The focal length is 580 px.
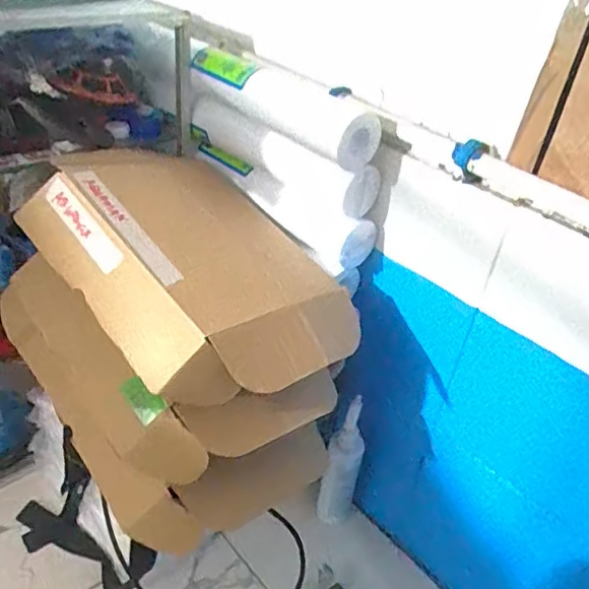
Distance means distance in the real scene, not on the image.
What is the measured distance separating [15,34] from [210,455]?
532mm

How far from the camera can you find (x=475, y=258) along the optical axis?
2.017 ft

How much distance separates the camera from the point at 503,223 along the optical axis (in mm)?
581

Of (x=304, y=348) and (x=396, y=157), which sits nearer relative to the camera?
(x=304, y=348)

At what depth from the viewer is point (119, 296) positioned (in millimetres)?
602

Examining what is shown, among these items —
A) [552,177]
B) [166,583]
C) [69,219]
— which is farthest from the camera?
[166,583]

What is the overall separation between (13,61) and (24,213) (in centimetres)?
25.5

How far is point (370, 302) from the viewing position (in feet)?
2.488

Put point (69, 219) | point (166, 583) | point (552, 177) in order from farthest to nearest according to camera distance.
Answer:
point (166, 583), point (69, 219), point (552, 177)

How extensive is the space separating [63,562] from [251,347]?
0.499m

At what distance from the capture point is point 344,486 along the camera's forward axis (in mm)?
857

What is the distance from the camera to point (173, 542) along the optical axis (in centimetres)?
62.6

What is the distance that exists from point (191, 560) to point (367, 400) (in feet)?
1.085

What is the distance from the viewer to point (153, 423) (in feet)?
1.836

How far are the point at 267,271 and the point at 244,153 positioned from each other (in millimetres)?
210

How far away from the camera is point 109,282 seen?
60.4cm

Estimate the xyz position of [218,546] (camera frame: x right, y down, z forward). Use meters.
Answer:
(-0.108, 0.359, 0.826)

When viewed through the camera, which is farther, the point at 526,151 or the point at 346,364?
the point at 346,364

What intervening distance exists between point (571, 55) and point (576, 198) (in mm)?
119

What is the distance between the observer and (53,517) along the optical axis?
834 mm

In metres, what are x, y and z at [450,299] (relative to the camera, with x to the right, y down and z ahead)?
(0.177, 0.005, 0.661)

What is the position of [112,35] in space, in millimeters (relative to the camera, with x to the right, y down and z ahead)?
(-233, -331, 747)

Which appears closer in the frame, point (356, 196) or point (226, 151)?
point (356, 196)
